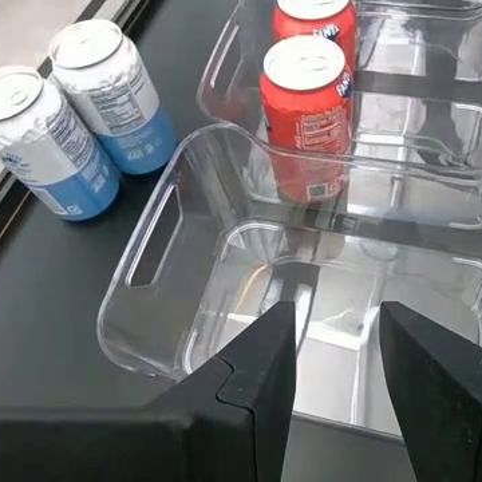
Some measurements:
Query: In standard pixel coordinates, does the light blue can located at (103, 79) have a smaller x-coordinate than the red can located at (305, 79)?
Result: Yes.
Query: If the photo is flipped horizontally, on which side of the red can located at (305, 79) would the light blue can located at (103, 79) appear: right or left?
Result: Right.
